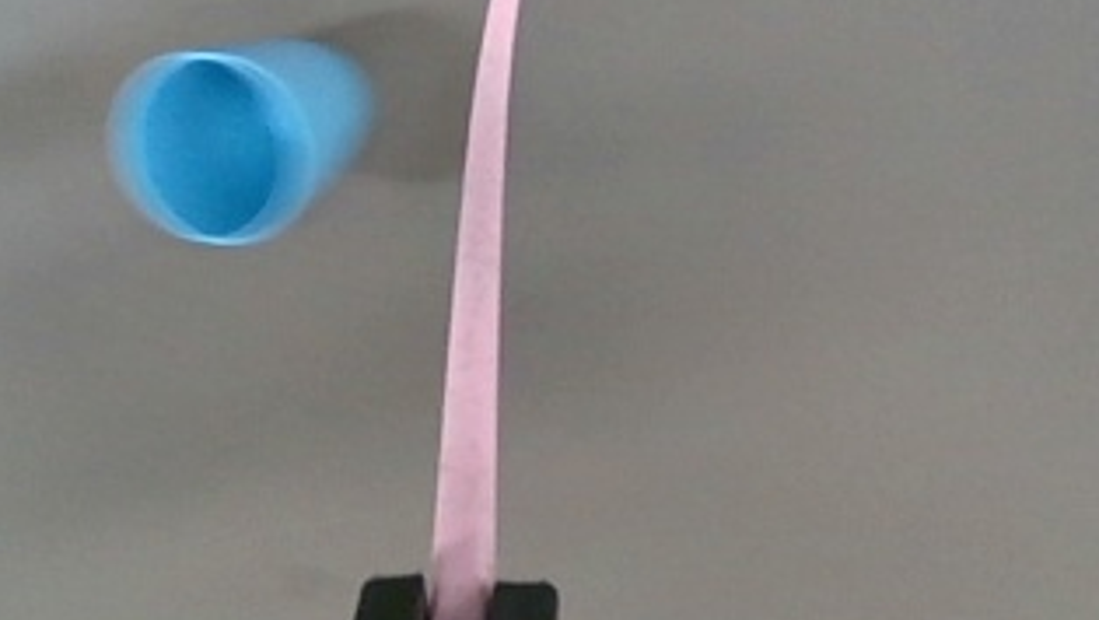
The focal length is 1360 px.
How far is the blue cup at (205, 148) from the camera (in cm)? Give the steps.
Actual size ≈ 10.9 cm
Edges: (114, 160), (364, 129)
Size in pixels = √((364 - 114)² + (160 - 129)²) = 252 px
Depth = focal length · actual size / size in pixels = 1360 · 10.9 / 252 = 58.8 cm
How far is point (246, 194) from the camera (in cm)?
58.8
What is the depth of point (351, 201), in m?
0.633
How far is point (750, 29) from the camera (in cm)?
57.5
